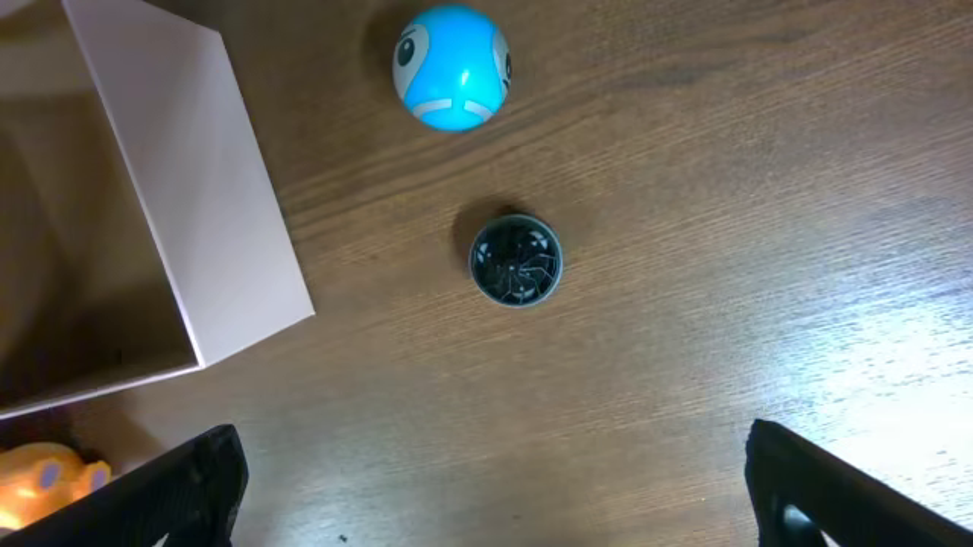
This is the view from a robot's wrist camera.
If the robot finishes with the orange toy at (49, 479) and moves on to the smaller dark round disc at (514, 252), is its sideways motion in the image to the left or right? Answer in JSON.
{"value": "right"}
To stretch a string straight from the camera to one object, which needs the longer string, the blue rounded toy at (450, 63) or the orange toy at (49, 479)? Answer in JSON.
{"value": "the orange toy"}
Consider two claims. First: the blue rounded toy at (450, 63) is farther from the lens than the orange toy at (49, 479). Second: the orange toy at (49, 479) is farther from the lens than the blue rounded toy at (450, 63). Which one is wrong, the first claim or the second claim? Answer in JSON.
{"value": "the first claim"}
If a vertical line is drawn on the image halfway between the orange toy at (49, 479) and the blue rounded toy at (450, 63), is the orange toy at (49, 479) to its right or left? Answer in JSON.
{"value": "left"}
